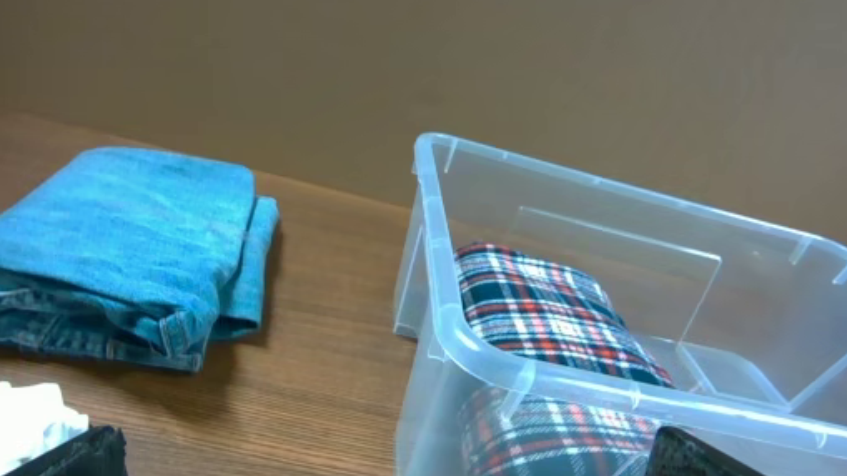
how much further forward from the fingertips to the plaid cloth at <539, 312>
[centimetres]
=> The forward distance from the fingertips along the gripper's axis to the plaid cloth at <539, 312> is 24.3 cm.
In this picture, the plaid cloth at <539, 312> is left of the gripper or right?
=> With the gripper as reference, the plaid cloth at <539, 312> sits to the right.
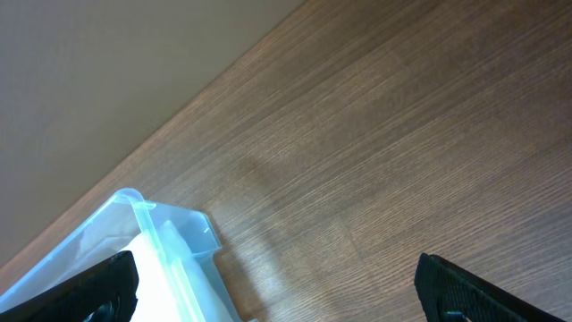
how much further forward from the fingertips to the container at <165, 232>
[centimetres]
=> The forward distance from the fingertips along the gripper's axis to the container at <165, 232> is 17.6 cm.
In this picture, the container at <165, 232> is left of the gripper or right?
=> With the gripper as reference, the container at <165, 232> sits to the left.
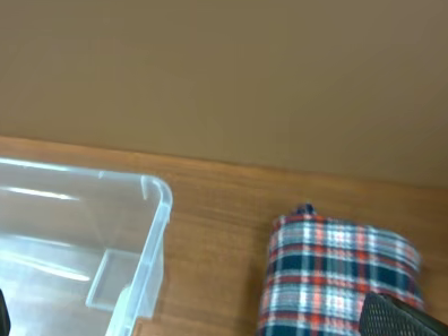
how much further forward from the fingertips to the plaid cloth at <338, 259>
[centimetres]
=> The forward distance from the fingertips along the gripper's axis to the plaid cloth at <338, 259> is 22.6 cm.
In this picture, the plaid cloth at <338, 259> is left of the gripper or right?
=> With the gripper as reference, the plaid cloth at <338, 259> sits to the right.
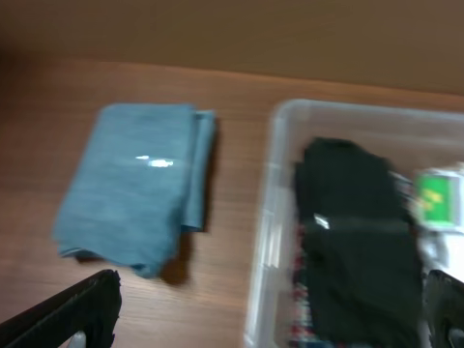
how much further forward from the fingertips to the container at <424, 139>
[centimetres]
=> The forward distance from the fingertips along the gripper's axis to the container at <424, 139> is 28.7 cm.
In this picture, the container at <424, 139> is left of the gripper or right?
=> With the gripper as reference, the container at <424, 139> sits to the right.
